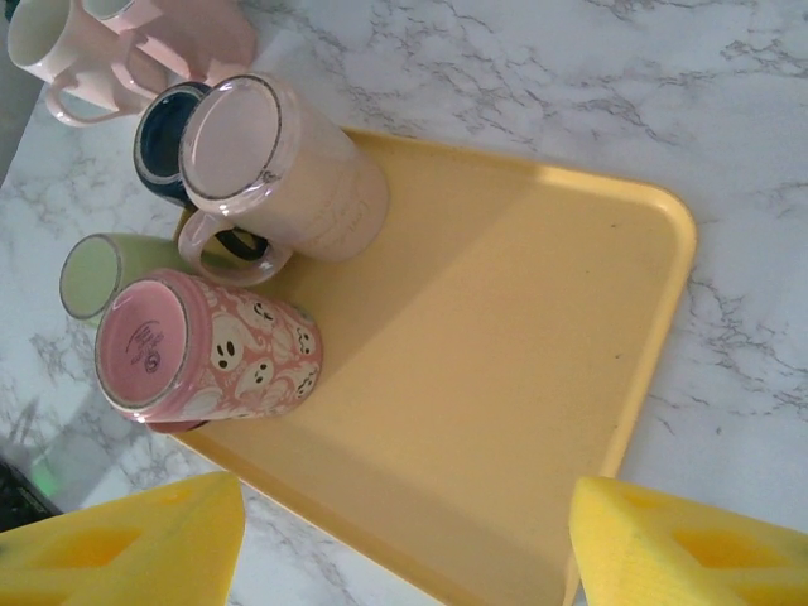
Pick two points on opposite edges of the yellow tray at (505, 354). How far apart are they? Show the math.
Real size ≈ 27.3 cm
Edges: (361, 554), (504, 157)
Size in pixels = √((504 − 361)² + (554 − 157)²) = 422 px
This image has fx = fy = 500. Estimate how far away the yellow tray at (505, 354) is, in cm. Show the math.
Depth = focal length × real size ÷ size in pixels = 500 × 27.3 ÷ 422 = 32.3 cm
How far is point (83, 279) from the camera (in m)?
0.319
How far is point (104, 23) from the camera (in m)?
0.356
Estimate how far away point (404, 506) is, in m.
0.317
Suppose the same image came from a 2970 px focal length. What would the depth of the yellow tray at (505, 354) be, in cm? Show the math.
Depth = focal length × real size ÷ size in pixels = 2970 × 27.3 ÷ 422 = 192.1 cm
